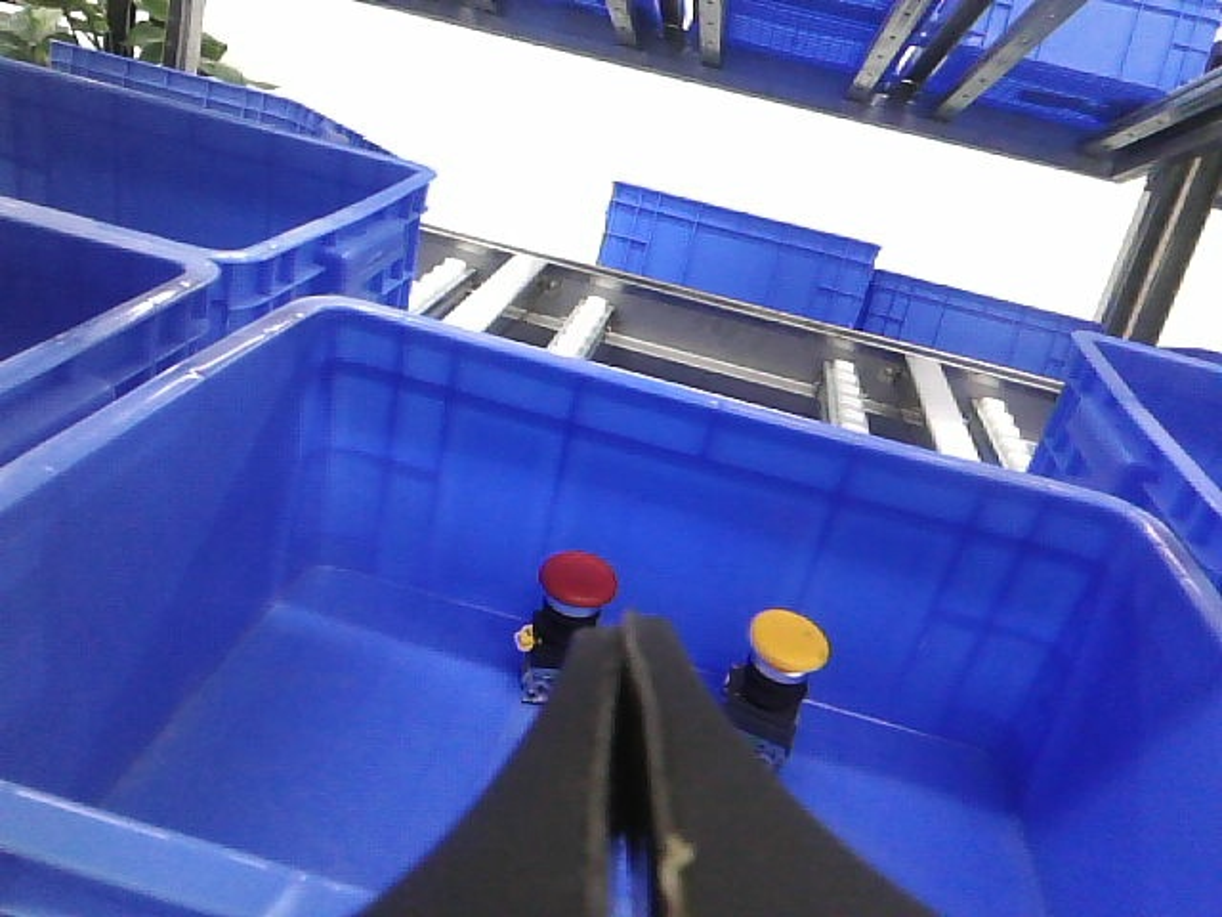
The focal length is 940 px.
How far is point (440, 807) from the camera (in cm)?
41.2
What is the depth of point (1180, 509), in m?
0.517
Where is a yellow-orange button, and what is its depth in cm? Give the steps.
Location: (787, 639)
Edge pixels: (751, 623), (826, 661)
Size in pixels = sqrt((826 - 751)**2 + (661 - 623)**2) = 84 px
True size ~ 3.7 cm
Distance = focal length * true size / size in pixels = 940 * 3.7 / 84 = 41.4 cm
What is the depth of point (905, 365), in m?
1.118
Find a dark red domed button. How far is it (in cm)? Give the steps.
Location: (575, 577)
Edge pixels: (539, 578), (615, 578)
Size in pixels = 615 - 539 = 76 px
True size ~ 3.7 cm
Distance = focal length * true size / size in pixels = 940 * 3.7 / 76 = 45.8 cm
